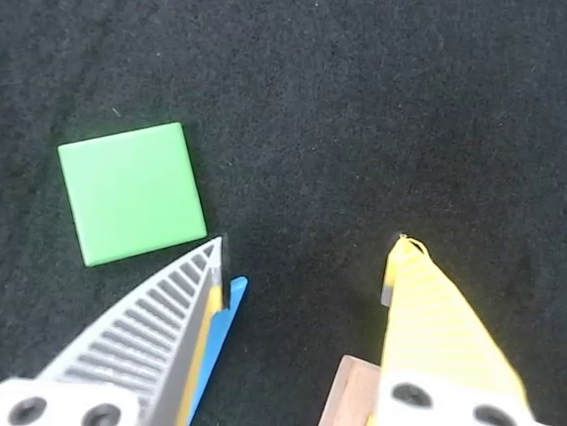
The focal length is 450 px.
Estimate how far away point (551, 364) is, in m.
0.156
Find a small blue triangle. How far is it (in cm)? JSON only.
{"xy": [220, 324], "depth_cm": 13.0}
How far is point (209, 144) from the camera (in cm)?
14.1
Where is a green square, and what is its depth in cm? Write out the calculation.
Location: (130, 180)
Edges: (72, 206), (193, 178)
Span in pixels = √((193 - 72)² + (206 - 178)²) = 124 px
True span ≈ 3.4 cm
Depth = focal length · true span / span in pixels = 450 · 3.4 / 124 = 12.3 cm
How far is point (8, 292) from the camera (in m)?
0.128
